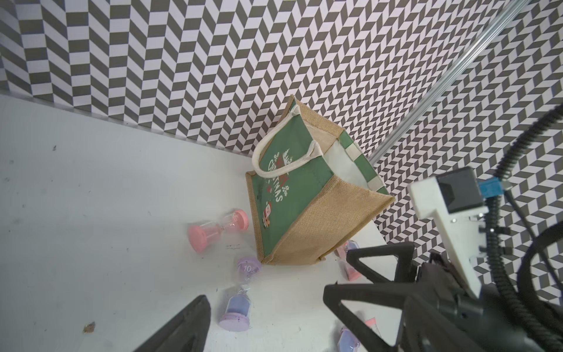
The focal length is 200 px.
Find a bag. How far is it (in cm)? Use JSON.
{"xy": [317, 196], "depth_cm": 30.9}
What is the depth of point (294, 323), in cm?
36.4
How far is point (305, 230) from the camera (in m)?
0.360
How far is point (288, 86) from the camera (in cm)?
52.6
